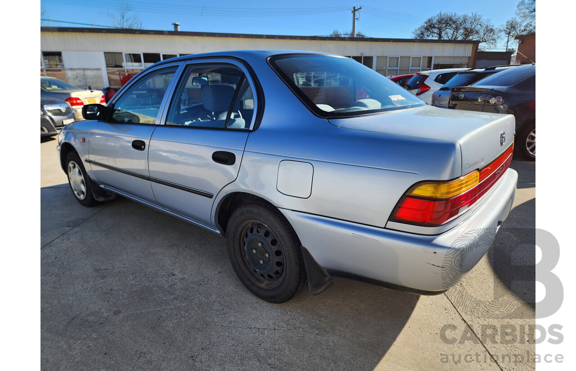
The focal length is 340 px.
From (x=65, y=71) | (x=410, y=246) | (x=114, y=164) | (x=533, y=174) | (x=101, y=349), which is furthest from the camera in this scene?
(x=65, y=71)

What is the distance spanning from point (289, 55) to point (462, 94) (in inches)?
160

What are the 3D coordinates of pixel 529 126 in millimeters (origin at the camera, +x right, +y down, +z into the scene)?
(3655, -891, 5066)

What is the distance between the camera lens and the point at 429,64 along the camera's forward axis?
26969 millimetres

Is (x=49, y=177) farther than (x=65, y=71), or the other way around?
(x=65, y=71)

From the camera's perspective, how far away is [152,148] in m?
2.73

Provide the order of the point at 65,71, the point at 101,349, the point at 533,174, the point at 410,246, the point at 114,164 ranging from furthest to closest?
the point at 65,71, the point at 533,174, the point at 114,164, the point at 101,349, the point at 410,246

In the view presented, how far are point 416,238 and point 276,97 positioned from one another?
3.79 ft

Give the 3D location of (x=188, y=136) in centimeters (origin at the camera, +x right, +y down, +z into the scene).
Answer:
(-73, -36, 246)

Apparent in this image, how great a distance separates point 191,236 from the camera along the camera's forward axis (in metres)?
3.30

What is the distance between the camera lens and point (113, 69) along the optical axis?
20.8 m

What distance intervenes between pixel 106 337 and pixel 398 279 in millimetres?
1731

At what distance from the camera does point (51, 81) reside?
991cm

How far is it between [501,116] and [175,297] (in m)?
2.47

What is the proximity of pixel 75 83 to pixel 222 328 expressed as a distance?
77.2 ft

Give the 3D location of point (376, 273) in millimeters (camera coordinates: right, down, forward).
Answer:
(447, 446, 1694)

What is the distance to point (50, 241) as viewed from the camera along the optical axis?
3240 mm

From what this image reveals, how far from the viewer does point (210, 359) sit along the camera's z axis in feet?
6.03

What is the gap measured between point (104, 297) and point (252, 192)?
4.50 ft

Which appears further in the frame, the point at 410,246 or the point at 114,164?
the point at 114,164

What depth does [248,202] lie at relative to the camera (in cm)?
216

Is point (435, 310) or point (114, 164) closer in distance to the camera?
point (435, 310)

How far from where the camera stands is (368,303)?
2275 mm
